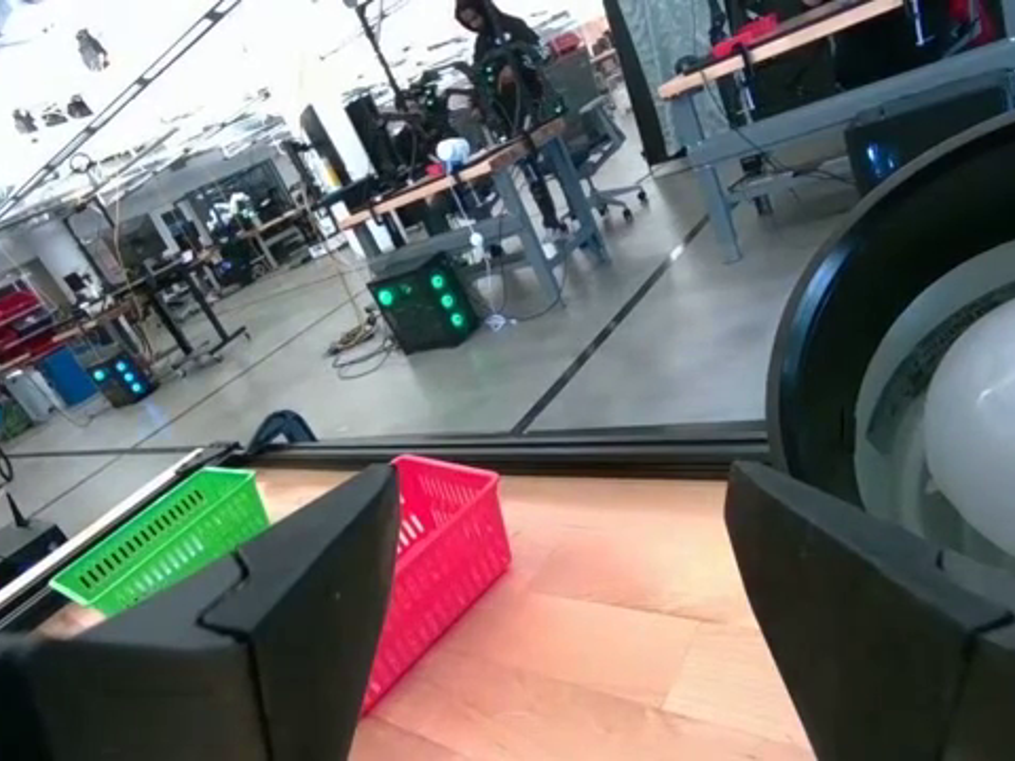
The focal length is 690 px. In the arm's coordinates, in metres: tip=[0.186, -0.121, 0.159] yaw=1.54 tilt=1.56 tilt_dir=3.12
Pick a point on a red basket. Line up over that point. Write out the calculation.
Red basket: at (436, 537)
Going straight down, the gripper lands: below the picture
Gap right in the picture ≈ -0.107 m
Gap up in the picture ≈ 0.209 m
Picture right, in the arm's axes = (cos(yaw), sin(yaw)) = (cos(1.54), sin(1.54)) = (0.031, 1.000)
Picture up, in the arm's axes = (-sin(yaw), cos(yaw)) = (-1.000, 0.031)
Move = gap right * picture right + gap up * picture up = -0.107 * (0.031, 1.000) + 0.209 * (-1.000, 0.031) = (-0.212, -0.101) m
Goal = tip + move = (0.186, -0.121) + (-0.212, -0.101) = (-0.026, -0.222) m
Distance to move = sqrt((-0.212)^2 + (-0.101)^2) = 0.235 m
Already lined up (within 0.02 m)? 0.235 >= 0.02, so no
